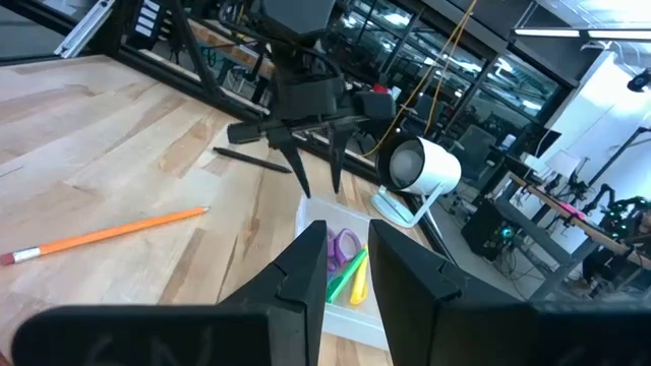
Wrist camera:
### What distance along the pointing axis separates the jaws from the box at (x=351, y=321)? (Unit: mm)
142

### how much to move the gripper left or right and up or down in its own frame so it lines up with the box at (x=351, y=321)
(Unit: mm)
13 right, 170 down

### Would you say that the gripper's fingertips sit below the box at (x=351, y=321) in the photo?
no

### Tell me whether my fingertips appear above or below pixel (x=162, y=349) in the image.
above

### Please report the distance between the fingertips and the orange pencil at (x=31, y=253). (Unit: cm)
26.2

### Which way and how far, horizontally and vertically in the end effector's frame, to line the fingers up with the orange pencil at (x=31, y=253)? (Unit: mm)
225 left, 77 down

